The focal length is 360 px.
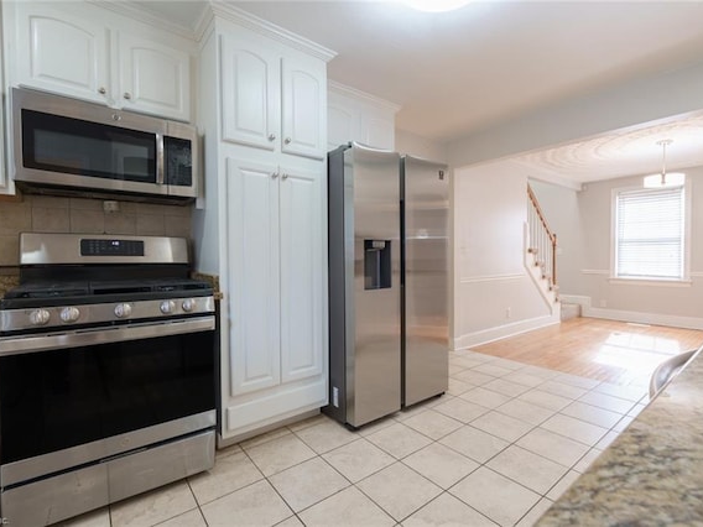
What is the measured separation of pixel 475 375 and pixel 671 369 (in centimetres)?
236

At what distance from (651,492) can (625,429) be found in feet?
0.36

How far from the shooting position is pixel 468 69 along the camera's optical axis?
105 inches

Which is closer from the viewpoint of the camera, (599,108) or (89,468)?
(89,468)

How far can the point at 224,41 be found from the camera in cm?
204

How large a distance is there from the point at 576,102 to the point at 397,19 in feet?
6.63

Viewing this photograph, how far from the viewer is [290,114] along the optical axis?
2305 mm

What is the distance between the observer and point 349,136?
2.98 m

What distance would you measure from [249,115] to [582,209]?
6.66m

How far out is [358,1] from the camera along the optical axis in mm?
1947

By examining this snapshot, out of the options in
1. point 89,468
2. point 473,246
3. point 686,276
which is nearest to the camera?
point 89,468

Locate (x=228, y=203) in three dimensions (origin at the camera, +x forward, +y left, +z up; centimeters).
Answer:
(206, 70, 34)

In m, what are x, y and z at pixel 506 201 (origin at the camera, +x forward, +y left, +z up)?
(4.95, -2.18, 0.87)

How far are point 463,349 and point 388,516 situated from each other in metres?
2.92

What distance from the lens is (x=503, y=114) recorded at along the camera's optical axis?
349 centimetres

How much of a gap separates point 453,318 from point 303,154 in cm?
274

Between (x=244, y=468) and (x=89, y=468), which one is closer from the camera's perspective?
(x=89, y=468)

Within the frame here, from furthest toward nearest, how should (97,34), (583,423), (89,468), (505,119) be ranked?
(505,119)
(583,423)
(97,34)
(89,468)

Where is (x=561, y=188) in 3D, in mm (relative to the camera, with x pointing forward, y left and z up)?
(6633, -3960, 1409)

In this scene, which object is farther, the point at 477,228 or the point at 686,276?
the point at 686,276

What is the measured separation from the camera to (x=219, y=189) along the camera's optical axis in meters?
2.04

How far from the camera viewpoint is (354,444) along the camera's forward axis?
2192mm

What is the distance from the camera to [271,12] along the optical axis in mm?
2051
